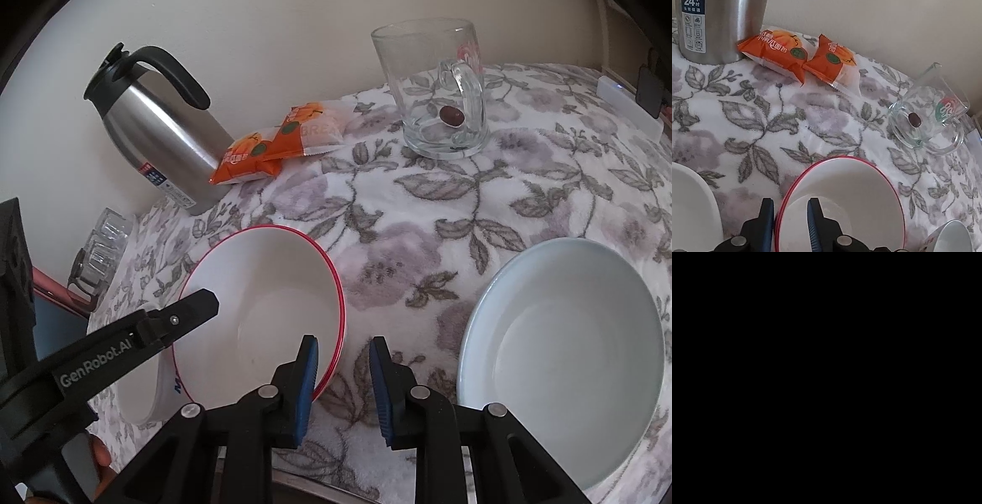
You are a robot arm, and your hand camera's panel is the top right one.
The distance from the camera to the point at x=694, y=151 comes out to 15.4 centimeters.
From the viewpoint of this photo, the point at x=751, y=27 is 21.9 centimeters away.
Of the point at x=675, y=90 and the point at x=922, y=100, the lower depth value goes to the point at x=675, y=90.
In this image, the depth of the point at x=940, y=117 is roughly 22.9 centimeters.
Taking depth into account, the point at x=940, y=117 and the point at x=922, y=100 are 3.3 centimeters apart.
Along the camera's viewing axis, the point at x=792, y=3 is 30.9 centimeters out.
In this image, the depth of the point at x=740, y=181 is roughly 15.9 centimeters.
